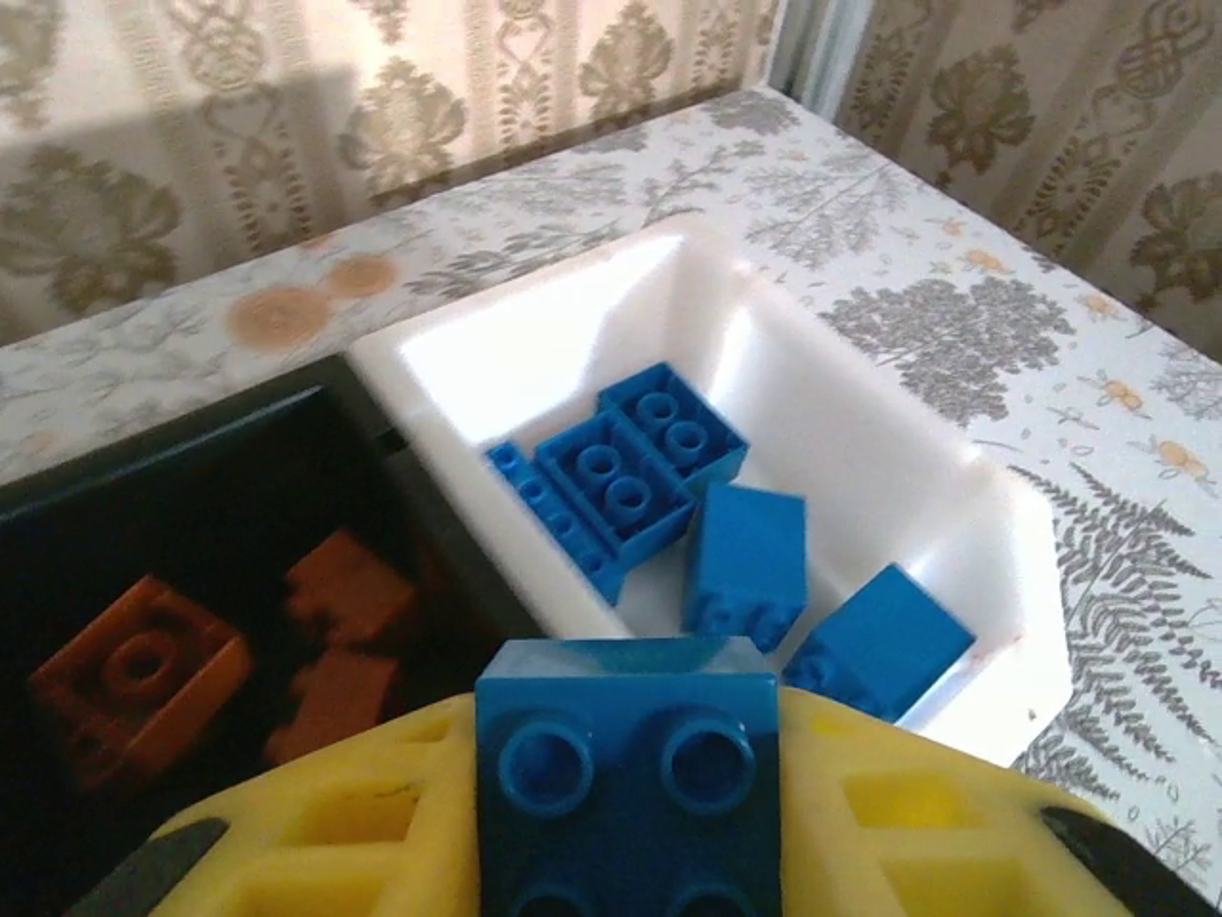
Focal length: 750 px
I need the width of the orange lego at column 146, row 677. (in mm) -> Approximately 48 mm
